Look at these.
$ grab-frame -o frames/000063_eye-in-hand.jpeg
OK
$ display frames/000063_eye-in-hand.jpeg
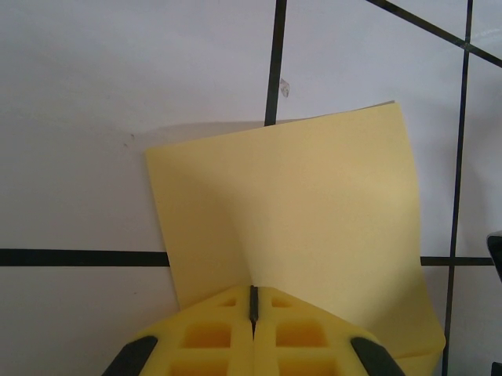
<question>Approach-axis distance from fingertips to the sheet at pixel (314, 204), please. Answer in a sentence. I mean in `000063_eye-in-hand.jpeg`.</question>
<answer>The axial distance from the jaws to the sheet at pixel (314, 204) is 2.5 cm.</answer>
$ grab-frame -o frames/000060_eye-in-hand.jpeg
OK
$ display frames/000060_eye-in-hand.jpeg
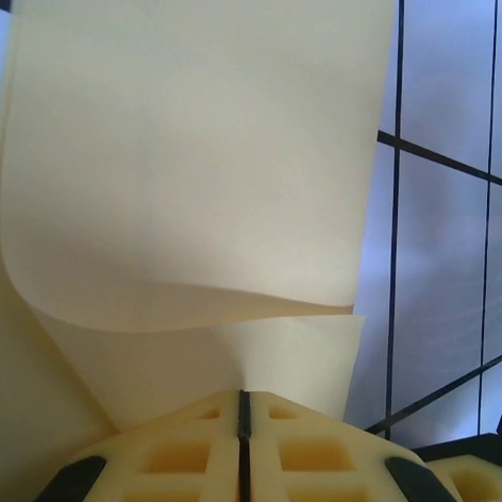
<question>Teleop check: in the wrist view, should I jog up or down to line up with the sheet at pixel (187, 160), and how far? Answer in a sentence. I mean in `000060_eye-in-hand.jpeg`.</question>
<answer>In the tool frame, the up-or-down offset from the tool line to the sheet at pixel (187, 160) is 5.1 cm up.</answer>
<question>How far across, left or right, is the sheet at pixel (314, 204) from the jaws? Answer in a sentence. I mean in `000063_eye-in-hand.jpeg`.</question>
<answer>Centering the tool tip on the sheet at pixel (314, 204) calls for a sideways translation of 2.1 cm to the right.</answer>
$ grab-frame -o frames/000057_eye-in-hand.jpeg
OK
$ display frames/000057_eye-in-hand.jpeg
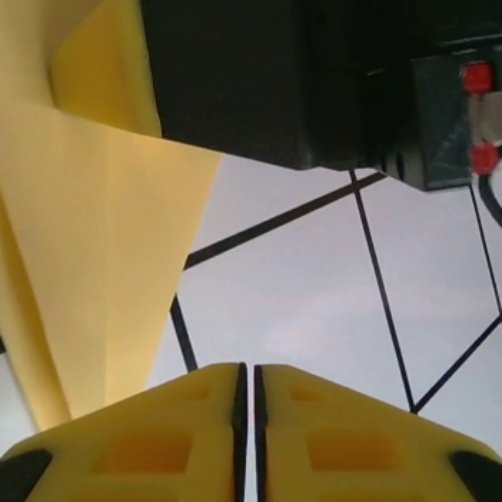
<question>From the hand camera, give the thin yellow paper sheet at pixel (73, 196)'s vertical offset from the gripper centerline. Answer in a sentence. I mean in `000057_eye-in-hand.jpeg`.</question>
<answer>In the end effector frame, the vertical misalignment between the approach axis and the thin yellow paper sheet at pixel (73, 196) is 0.3 cm up.</answer>
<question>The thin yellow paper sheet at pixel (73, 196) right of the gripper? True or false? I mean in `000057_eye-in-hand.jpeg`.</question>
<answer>false</answer>
